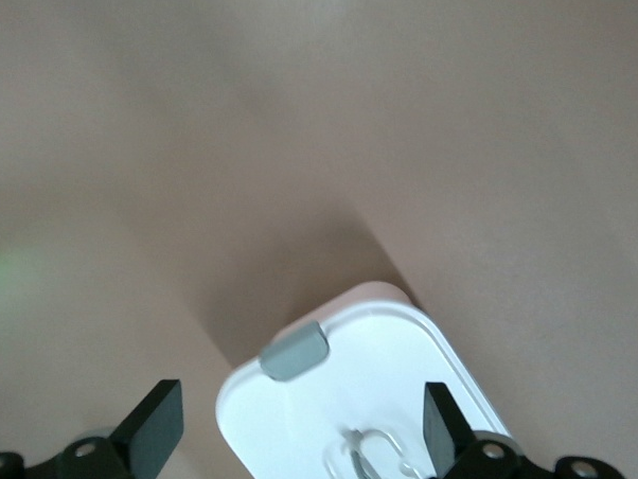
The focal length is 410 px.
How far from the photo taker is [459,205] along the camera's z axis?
1.519ft

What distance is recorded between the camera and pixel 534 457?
1.710ft

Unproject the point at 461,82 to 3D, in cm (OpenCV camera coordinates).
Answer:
(15.2, -16.7, 43.5)

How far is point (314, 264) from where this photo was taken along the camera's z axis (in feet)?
1.638

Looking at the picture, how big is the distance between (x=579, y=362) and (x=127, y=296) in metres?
0.575

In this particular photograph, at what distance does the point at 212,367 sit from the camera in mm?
548

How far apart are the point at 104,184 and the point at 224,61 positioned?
21.0cm

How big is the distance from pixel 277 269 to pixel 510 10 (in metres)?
0.377

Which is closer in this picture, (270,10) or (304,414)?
(304,414)

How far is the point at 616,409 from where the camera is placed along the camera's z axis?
49.5 centimetres

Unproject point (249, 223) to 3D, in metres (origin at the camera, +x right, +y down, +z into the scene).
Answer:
(-0.083, -0.020, 0.497)

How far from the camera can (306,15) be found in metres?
0.439

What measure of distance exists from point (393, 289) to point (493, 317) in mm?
138

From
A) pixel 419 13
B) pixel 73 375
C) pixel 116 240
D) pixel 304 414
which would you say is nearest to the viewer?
pixel 304 414

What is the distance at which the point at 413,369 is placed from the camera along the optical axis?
357mm

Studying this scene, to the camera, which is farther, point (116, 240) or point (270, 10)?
point (116, 240)

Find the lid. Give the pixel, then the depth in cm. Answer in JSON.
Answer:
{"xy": [353, 408], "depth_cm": 37.6}

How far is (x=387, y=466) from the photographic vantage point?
1.278 ft
